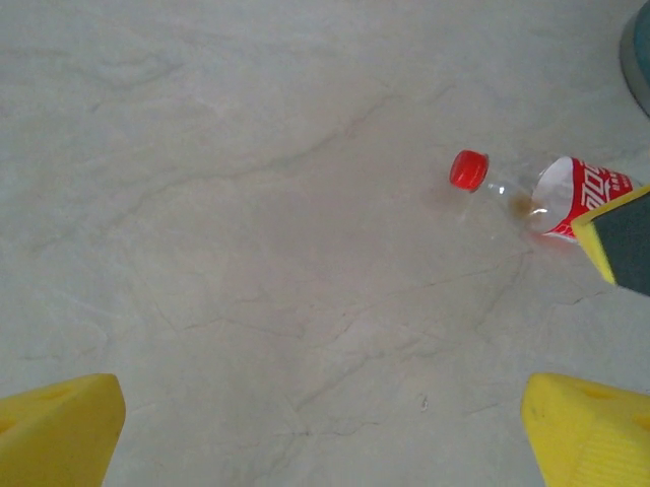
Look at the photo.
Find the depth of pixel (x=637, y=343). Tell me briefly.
The depth is 323 millimeters.
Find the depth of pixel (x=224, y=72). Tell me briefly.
The depth is 362 millimeters.
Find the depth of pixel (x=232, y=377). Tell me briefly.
The depth is 286 millimeters.
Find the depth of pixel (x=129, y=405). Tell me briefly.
The depth is 274 millimeters.
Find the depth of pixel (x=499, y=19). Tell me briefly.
The depth is 415 millimeters.
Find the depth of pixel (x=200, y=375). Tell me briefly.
The depth is 284 millimeters.
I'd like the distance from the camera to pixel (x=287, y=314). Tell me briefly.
I'd estimate 304 millimeters.
